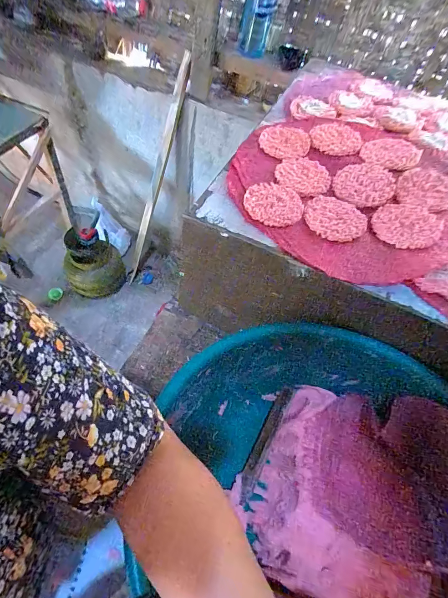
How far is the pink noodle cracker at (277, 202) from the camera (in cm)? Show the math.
Edges: (242, 204), (304, 204)
Physical span ≈ 8.5 cm
Span in the image = 304 − 242 = 62 px
Focal length ≈ 320 px
Distance = focal length × physical span ÷ span in the image = 320 × 8.5 ÷ 62 = 43.9 cm
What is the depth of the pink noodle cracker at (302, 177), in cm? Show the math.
Edges: (274, 177), (331, 177)
Physical span ≈ 8.5 cm
Span in the image = 331 − 274 = 57 px
Distance = focal length × physical span ÷ span in the image = 320 × 8.5 ÷ 57 = 47.7 cm
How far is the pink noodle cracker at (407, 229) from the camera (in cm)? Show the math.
Edges: (370, 221), (443, 230)
Physical span ≈ 9.8 cm
Span in the image = √((443 − 370)² + (230 − 221)²) = 74 px
Distance = focal length × physical span ÷ span in the image = 320 × 9.8 ÷ 74 = 42.4 cm
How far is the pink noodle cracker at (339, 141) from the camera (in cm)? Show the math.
Edges: (310, 138), (362, 141)
Physical span ≈ 8.5 cm
Span in the image = √((362 − 310)² + (141 − 138)²) = 52 px
Distance = focal length × physical span ÷ span in the image = 320 × 8.5 ÷ 52 = 52.3 cm
